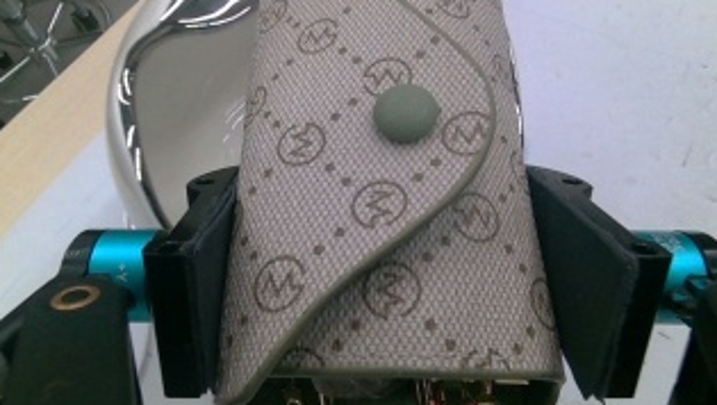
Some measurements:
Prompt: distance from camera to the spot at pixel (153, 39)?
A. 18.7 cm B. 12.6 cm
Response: B

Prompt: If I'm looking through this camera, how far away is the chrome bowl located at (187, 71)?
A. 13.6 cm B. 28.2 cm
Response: A

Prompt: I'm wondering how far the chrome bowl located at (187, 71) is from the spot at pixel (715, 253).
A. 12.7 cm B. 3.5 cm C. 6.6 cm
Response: A

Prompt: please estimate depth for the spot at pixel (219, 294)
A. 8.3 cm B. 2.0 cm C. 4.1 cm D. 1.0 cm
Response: A

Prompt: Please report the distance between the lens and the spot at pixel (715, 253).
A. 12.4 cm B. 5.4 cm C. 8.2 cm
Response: C

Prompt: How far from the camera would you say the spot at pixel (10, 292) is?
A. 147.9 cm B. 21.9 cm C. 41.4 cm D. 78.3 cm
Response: B

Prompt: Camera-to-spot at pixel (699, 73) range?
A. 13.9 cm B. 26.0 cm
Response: B

